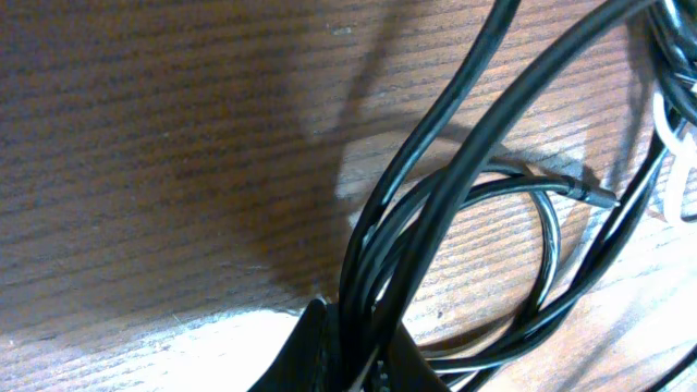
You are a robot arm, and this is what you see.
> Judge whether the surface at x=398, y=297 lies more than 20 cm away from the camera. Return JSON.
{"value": false}
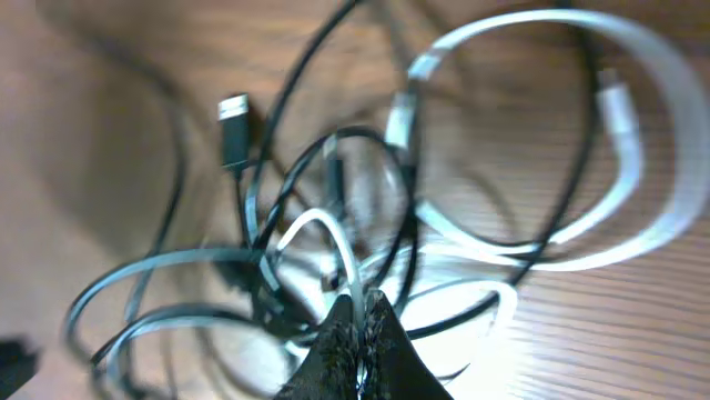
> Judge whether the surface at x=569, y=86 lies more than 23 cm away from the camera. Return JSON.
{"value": false}
